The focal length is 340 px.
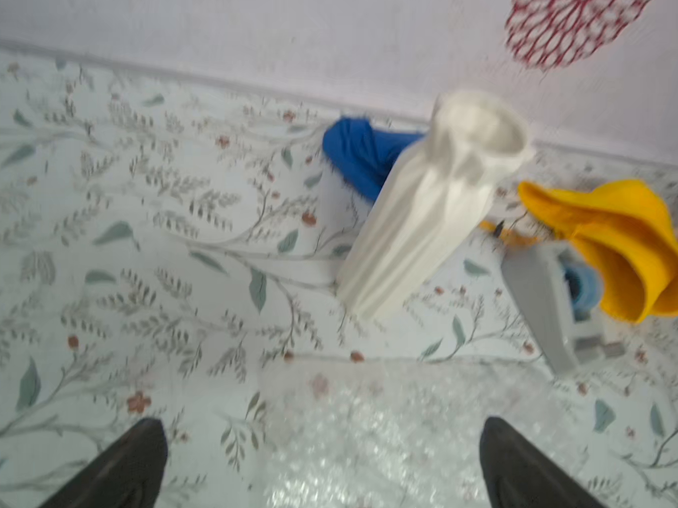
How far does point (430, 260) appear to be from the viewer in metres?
0.21

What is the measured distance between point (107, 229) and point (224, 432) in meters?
0.18

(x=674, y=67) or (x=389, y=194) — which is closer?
(x=389, y=194)

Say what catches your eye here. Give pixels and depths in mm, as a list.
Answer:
- wrap (391,440): 251 mm

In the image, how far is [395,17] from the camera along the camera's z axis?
14.94 inches

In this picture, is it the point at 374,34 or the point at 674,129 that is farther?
the point at 674,129

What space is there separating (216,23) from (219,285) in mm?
287

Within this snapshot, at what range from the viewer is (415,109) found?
475mm

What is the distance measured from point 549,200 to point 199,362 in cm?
42.2

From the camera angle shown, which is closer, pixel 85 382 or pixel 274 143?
pixel 85 382

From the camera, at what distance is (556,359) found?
30.9cm

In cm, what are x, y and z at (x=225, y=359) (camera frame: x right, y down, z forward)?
(-8.6, 7.4, 25.1)

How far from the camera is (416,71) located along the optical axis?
43.3 cm

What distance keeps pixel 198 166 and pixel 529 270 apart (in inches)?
13.41

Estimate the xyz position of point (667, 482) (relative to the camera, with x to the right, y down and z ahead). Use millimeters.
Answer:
(269, 175, 287)

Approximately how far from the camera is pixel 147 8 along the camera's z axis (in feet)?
1.15

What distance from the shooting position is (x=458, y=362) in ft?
0.97

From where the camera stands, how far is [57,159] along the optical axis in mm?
296
